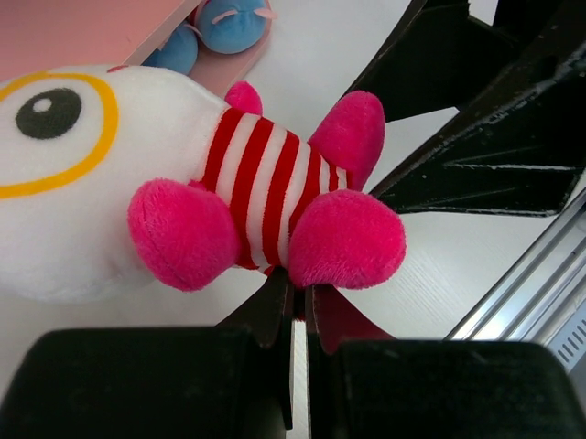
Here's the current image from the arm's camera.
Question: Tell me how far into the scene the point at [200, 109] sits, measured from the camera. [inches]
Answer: Close to 5.0 inches.

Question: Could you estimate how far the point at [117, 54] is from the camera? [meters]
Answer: About 0.253 meters.

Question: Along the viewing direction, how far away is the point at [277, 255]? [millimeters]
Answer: It's about 122 millimeters away.

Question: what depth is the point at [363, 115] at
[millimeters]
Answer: Maybe 163 millimeters.

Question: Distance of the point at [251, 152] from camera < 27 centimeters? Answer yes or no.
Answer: yes

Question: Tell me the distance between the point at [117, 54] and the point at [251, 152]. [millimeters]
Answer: Looks like 196 millimeters.

